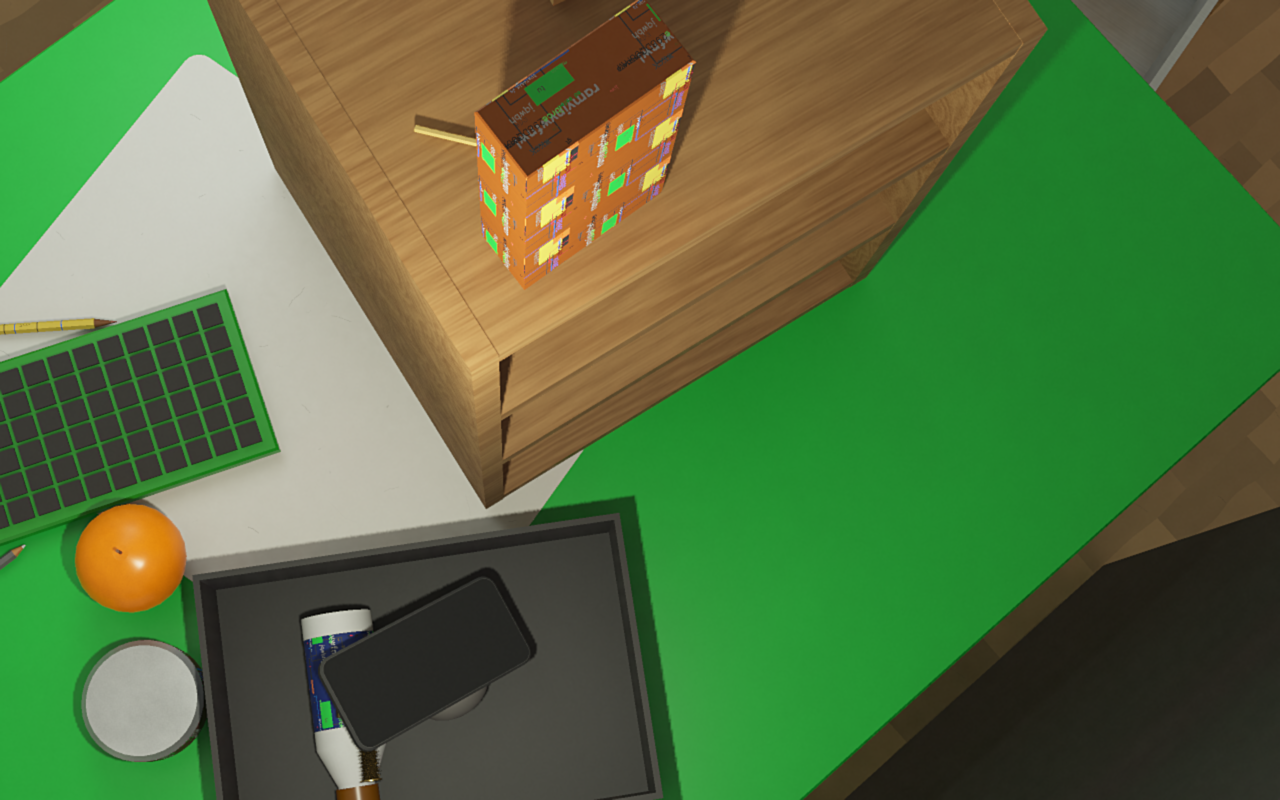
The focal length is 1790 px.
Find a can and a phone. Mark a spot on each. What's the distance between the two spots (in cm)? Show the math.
Can: at (144, 701), depth ~ 126.1 cm
Phone: at (423, 663), depth ~ 123.0 cm
Difference in the image plane ~ 20.3 cm
Depth difference = 126.1 - 123.0 = 3.1 cm
Total distance = sqrt(difference in the image plane**2 + depth difference**2) = sqrt(20.3**2 + 3.1**2) = 20.5 cm
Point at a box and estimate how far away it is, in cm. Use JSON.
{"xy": [580, 141], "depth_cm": 71.3}
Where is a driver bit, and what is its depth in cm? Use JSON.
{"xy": [445, 135], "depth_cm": 88.5}
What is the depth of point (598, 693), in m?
1.315
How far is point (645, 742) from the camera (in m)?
1.267
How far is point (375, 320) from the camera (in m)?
1.292
